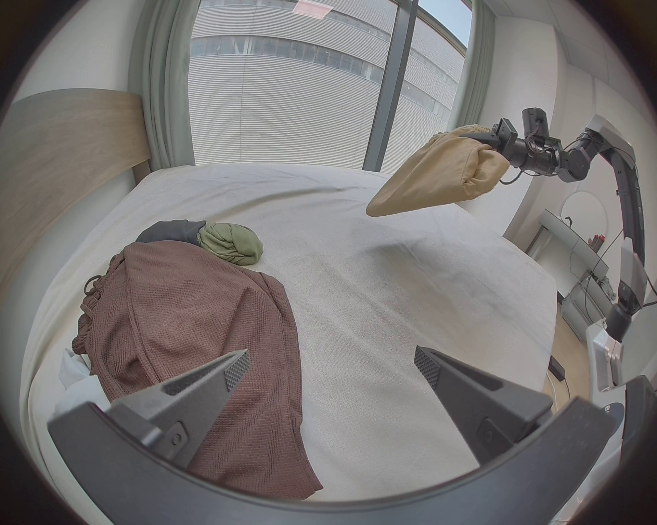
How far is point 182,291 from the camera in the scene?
173 mm

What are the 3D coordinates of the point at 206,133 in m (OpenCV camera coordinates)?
(-0.755, -0.802, 0.796)

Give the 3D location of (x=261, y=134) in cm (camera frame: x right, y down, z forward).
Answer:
(-44.3, -84.7, 95.8)

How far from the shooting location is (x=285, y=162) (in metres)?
1.15

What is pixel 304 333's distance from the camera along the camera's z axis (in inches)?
8.85

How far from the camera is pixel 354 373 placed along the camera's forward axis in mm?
191

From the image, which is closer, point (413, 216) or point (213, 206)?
point (213, 206)

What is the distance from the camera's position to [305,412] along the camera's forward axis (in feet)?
0.49

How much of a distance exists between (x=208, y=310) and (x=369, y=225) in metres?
0.44

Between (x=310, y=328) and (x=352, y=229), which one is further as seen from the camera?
(x=352, y=229)

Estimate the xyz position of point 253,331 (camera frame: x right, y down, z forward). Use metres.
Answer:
(-0.088, 0.080, 0.190)

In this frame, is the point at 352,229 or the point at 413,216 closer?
the point at 352,229

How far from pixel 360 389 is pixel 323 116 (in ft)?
4.86

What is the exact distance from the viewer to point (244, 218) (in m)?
0.41

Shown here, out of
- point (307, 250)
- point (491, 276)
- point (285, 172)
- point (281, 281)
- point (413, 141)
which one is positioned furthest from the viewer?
point (413, 141)

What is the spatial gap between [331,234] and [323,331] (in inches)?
9.70

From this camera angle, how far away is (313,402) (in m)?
0.16

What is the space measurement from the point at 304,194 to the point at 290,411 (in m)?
0.59

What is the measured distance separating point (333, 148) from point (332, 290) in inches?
52.41

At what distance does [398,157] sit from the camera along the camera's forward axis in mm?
1390

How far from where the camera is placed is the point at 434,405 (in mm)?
162

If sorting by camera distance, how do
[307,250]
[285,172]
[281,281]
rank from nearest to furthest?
[281,281] < [307,250] < [285,172]

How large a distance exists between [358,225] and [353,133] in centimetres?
118.9
